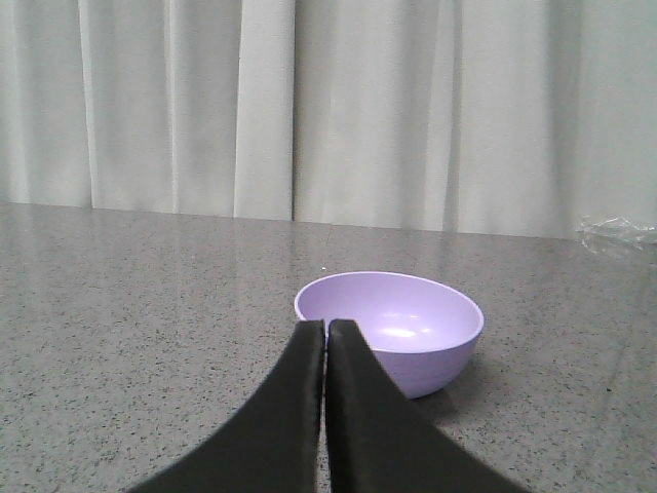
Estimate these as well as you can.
Judging by depth only, is the spot at pixel x=455, y=159 nearer to the viewer than the bowl at pixel x=395, y=329?

no

Find the distance between the spot at pixel x=50, y=368 and the camera. In inches, please. Number only.

14.9

What's the camera depth reading for the spot at pixel x=147, y=457, in inches? Number only.

11.6

the depth at the spot at pixel x=522, y=150, in inches? Number only.

29.8

